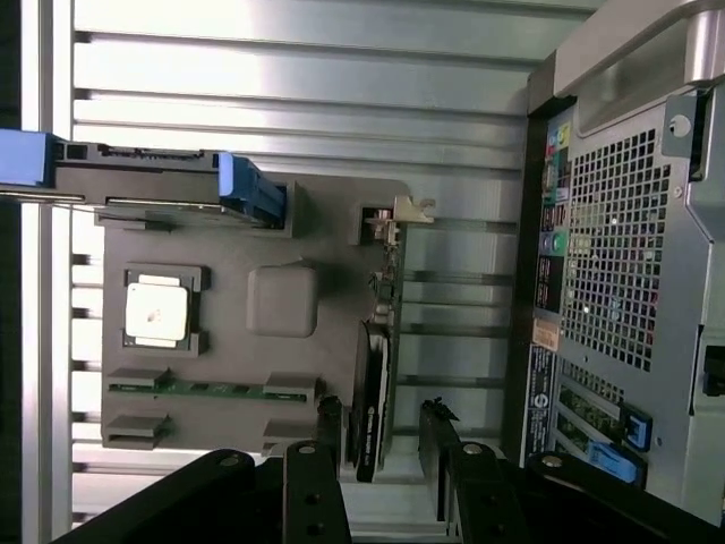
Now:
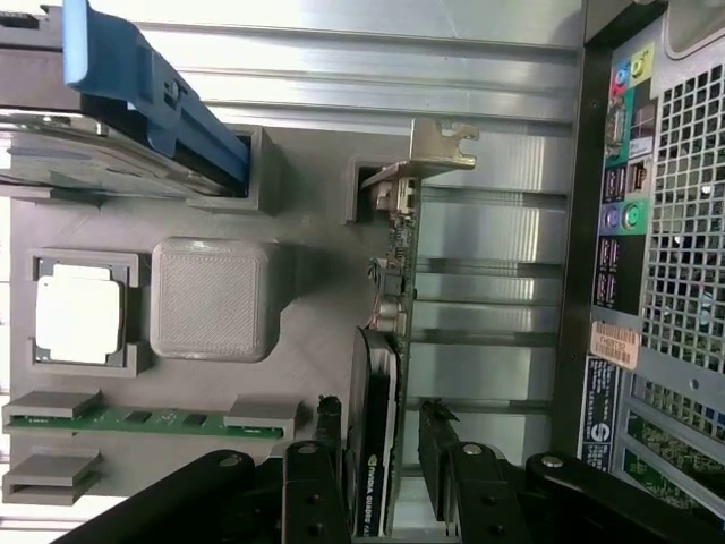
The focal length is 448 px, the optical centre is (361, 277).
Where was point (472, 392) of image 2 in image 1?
[448, 371]
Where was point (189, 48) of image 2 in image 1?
[237, 114]
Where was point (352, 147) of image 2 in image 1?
[358, 191]
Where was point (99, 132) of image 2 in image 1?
[222, 210]
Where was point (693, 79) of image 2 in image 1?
[592, 153]
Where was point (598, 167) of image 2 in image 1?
[538, 205]
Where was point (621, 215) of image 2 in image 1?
[551, 241]
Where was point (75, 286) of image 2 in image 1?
[155, 290]
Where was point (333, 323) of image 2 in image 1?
[343, 319]
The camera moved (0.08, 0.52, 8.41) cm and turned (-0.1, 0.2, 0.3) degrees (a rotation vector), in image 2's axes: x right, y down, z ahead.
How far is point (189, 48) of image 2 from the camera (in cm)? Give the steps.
In image 1: (237, 114)
Lens distortion: small
Corrected for the turn = (237, 114) rotated by (0.1, -0.2, -0.3) degrees = (234, 114)
Disparity in y = 114 - 48 = 66 px
Pixels from centre = 114 - 277 = -163 px
Depth = (focal length * move down - pixels from centre * move ahead) / disparity = (448 * 0.52 - (-163) * 8.41) / 66 = (232.96 - (-1370.83)) / 66 = 1603.79 / 66 = 24.3 cm
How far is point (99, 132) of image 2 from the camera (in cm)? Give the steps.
In image 1: (222, 210)
Lens distortion: small
Corrected for the turn = (222, 210) rotated by (0.1, -0.2, -0.3) degrees = (220, 210)
Disparity in x = 220 - 99 = 121 px
Pixels from centre = 220 - 361 = -141 px
Depth = (focal length * move right - pixels from centre * move ahead) / disparity = (448 * 0.08 - (-141) * 8.41) / 121 = (35.84 - (-1185.81)) / 121 = 1221.65 / 121 = 10.1 cm
